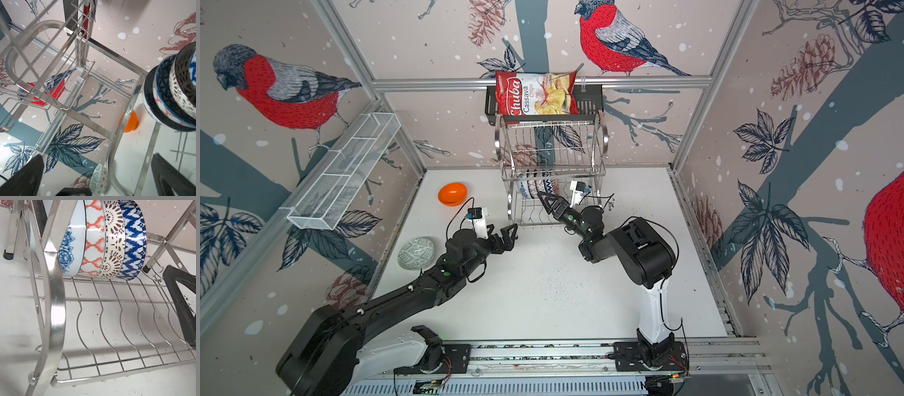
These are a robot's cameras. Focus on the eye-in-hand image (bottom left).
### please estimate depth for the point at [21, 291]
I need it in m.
0.323 m

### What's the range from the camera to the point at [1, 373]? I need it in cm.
24.3 cm

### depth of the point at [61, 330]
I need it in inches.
5.9 in

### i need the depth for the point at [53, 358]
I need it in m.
0.154 m

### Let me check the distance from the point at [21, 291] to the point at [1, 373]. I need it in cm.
12.0 cm

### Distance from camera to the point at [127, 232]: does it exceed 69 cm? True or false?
False

